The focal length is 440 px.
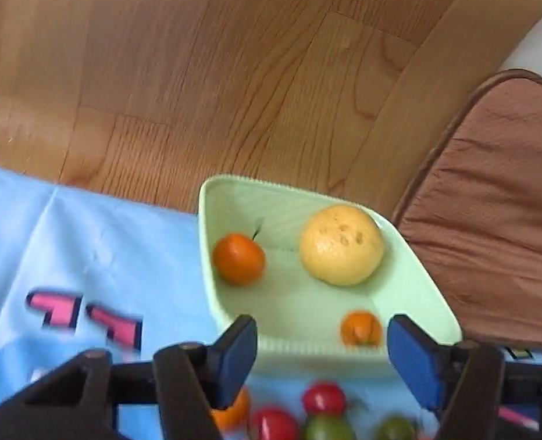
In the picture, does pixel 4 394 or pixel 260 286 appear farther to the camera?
pixel 260 286

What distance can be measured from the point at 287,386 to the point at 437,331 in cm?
11.3

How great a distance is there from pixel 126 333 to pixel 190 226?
128 millimetres

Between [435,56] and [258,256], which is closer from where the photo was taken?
[258,256]

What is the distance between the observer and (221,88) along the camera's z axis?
14.11 inches

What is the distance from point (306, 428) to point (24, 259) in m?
0.21

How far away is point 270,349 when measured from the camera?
0.21 meters

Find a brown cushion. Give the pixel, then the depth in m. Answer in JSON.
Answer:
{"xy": [522, 219], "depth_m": 0.461}

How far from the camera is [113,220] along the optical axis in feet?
1.06

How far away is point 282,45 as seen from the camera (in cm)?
33.3

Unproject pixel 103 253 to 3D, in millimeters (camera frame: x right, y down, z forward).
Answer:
(-120, 23, 291)

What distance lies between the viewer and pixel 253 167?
1.341 ft

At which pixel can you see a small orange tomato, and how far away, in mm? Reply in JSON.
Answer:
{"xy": [360, 328], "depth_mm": 299}

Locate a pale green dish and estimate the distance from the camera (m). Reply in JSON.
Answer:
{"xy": [412, 284], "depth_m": 0.326}

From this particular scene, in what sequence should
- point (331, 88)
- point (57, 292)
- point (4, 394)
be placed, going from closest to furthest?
point (4, 394)
point (57, 292)
point (331, 88)

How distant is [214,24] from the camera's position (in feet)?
1.03

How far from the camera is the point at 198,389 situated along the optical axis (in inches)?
3.24

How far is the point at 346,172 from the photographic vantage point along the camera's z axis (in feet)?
1.40

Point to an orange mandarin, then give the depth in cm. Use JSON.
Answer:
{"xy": [238, 258], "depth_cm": 29.3}

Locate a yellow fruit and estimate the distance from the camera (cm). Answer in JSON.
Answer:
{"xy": [342, 243], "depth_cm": 32.1}

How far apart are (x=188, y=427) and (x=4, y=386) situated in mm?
179

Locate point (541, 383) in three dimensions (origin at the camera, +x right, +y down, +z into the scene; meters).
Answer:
(0.060, 0.037, 0.079)
